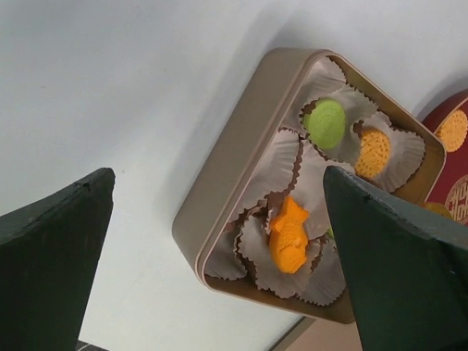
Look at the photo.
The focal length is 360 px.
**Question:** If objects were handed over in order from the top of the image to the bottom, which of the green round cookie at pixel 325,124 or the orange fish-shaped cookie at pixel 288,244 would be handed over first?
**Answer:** The green round cookie.

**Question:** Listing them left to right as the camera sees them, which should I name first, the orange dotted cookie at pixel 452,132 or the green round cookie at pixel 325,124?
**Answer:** The green round cookie.

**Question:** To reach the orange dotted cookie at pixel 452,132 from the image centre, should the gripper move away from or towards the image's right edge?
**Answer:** Towards.

